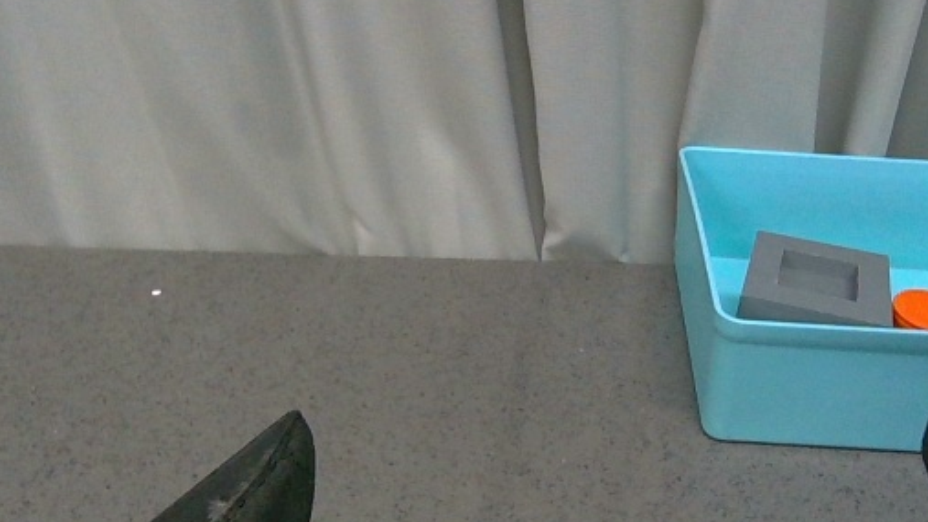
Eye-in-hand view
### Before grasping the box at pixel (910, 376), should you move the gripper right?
yes

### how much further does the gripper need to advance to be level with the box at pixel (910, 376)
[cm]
25.9 cm

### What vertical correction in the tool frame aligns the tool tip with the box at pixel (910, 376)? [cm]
down 18.2 cm

